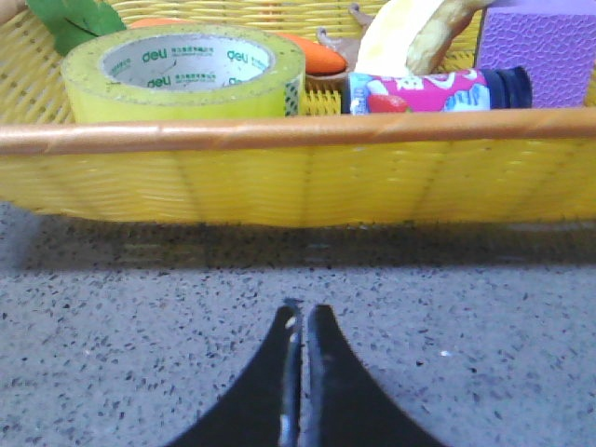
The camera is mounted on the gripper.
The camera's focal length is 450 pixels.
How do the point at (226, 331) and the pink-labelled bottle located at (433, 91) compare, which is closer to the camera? point at (226, 331)
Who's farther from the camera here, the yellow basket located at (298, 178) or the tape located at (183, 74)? tape
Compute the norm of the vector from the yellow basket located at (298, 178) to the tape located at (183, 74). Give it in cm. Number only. 13.8
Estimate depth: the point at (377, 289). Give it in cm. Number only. 18.0
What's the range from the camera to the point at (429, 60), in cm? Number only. 27.4
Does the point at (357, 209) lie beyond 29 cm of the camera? no
